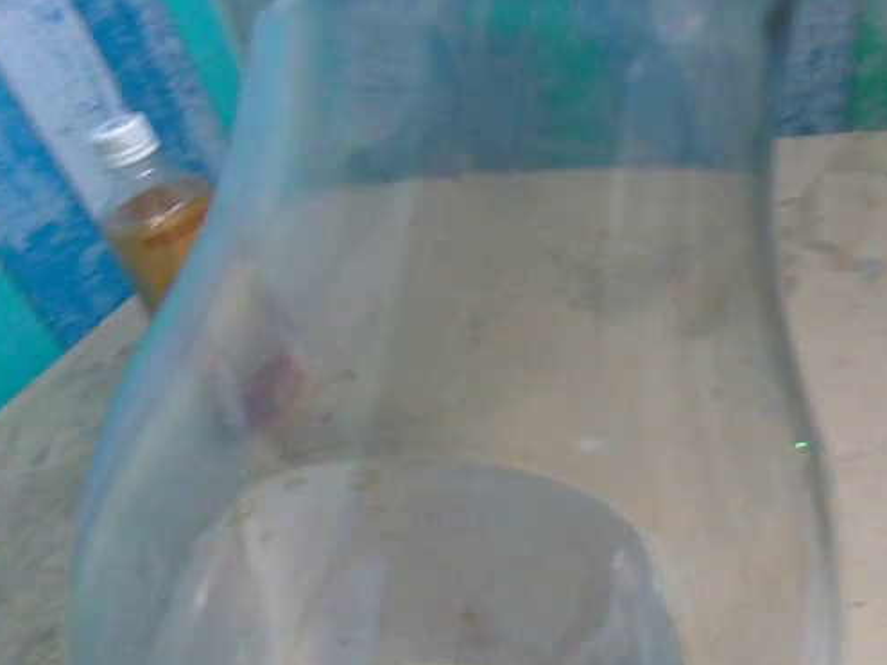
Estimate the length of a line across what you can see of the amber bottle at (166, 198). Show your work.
Actual size: about 6.0 cm
Opposite edges: (105, 230), (204, 179)
Apparent size = sqrt((204 - 105)^2 + (230 - 179)^2) = 111 px
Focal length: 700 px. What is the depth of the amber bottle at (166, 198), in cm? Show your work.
Depth = focal length * actual size / apparent size = 700 * 6.0 / 111 = 37.8 cm
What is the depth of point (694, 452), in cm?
32.1
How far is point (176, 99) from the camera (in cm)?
69.5
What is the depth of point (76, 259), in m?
0.622
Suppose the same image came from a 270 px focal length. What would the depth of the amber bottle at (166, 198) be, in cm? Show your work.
Depth = focal length * actual size / apparent size = 270 * 6.0 / 111 = 14.6 cm
